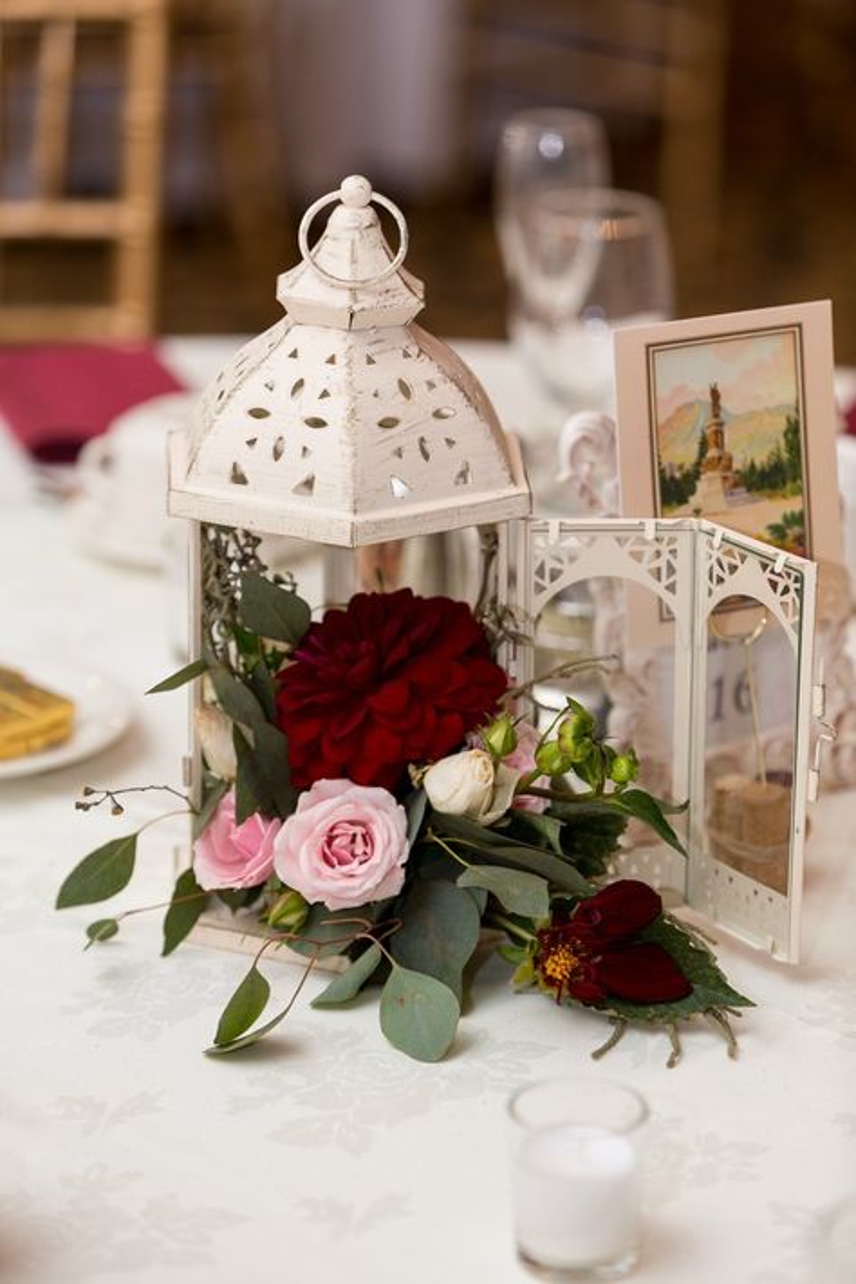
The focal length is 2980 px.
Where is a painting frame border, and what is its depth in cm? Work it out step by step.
Location: (647, 430)
Edge pixels: (632, 643), (781, 307)
Size in pixels = √((781 - 632)² + (643 - 307)²) = 368 px
True size ≈ 15.6 cm
Distance from the camera = focal length · true size / size in pixels = 2980 · 15.6 / 368 = 126.3 cm
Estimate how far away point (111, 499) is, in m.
1.690
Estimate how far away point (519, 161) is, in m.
2.003
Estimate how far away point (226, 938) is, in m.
1.235
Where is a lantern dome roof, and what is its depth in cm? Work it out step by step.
Location: (347, 409)
Edge pixels: (329, 542), (365, 181)
Size in pixels = √((365 - 329)² + (542 - 181)²) = 363 px
True size ≈ 14.4 cm
Distance from the camera = focal length · true size / size in pixels = 2980 · 14.4 / 363 = 118.2 cm
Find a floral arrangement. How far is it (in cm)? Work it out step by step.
Location: (410, 824)
Edge pixels: (156, 688), (746, 1003)
Size in pixels = √((746 - 156)² + (1003 - 688)²) = 669 px
True size ≈ 26.4 cm
Distance from the camera = focal length · true size / size in pixels = 2980 · 26.4 / 669 = 117.6 cm
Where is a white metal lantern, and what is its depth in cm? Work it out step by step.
Location: (441, 470)
Edge pixels: (246, 345), (804, 811)
Size in pixels = √((804 - 246)² + (811 - 345)²) = 727 px
True size ≈ 29.0 cm
Distance from the camera = focal length · true size / size in pixels = 2980 · 29.0 / 727 = 118.9 cm
